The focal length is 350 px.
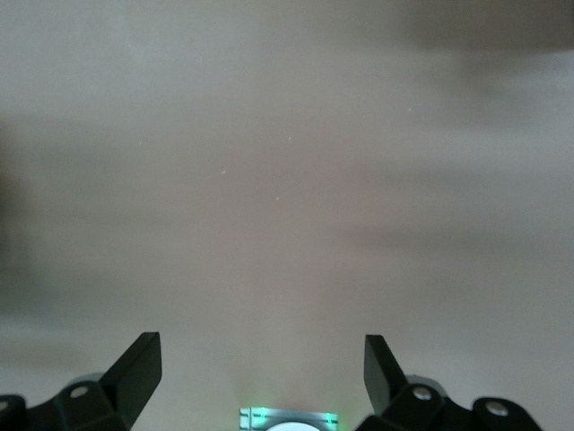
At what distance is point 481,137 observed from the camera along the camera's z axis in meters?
0.494

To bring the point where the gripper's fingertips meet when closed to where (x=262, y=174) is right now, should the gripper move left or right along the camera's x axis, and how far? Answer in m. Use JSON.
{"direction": "left", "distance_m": 0.030}

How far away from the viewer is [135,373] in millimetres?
125

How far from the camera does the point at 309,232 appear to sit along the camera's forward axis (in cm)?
55.4

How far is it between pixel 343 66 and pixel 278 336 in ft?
1.496

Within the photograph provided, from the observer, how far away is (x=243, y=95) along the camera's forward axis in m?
0.488

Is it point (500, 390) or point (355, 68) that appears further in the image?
point (500, 390)

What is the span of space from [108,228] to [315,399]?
495mm

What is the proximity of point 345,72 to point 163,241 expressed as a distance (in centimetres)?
38.2

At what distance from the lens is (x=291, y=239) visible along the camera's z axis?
55.9 cm

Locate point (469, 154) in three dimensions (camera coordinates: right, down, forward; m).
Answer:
(0.263, -0.090, 0.503)

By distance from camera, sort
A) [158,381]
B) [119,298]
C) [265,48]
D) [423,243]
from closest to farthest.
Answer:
1. [158,381]
2. [265,48]
3. [423,243]
4. [119,298]

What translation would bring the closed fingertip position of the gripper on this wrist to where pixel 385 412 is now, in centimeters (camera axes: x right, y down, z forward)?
(3.8, -0.4, -6.6)

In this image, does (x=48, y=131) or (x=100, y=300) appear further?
(x=100, y=300)

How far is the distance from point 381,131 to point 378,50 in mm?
107

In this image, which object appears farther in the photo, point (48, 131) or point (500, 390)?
point (500, 390)

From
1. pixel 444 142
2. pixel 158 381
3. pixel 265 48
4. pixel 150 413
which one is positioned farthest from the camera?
pixel 150 413

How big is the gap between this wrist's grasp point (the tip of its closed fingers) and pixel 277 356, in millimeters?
515

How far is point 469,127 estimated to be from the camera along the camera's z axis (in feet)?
1.609

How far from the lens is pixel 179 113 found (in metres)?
0.500

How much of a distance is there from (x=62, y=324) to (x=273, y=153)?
50.8 cm

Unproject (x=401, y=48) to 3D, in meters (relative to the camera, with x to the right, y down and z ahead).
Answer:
(0.150, -0.224, 0.460)

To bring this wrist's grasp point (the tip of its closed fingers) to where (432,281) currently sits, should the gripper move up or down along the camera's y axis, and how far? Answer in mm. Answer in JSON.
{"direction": "down", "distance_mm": 47}

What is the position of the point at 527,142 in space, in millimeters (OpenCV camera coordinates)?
(342, -107, 493)

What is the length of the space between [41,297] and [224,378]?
36.4cm

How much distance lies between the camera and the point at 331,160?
1.685 feet

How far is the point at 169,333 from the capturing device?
0.633 m
